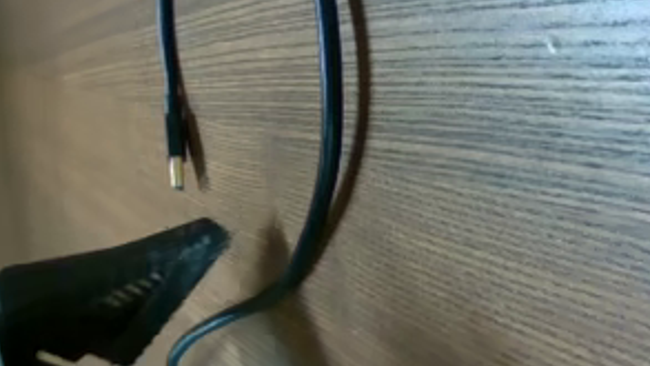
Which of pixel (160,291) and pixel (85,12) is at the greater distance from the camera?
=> pixel (85,12)
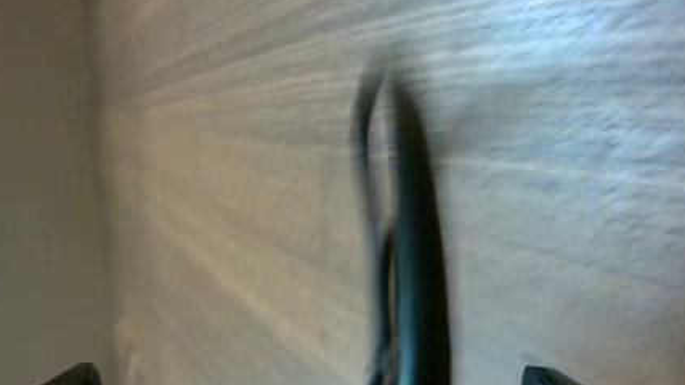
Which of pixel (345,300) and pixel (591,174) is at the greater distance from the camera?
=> pixel (345,300)
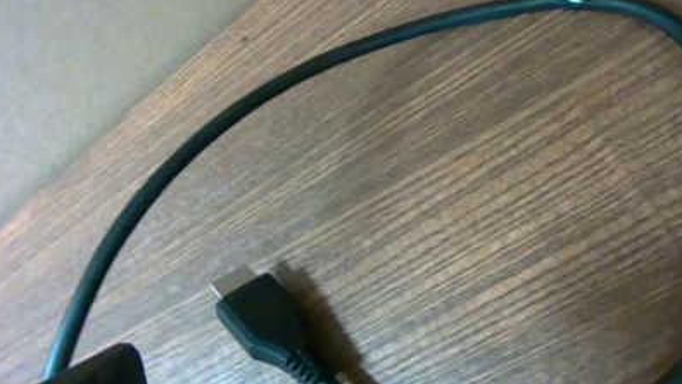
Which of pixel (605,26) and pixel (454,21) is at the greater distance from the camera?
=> pixel (454,21)
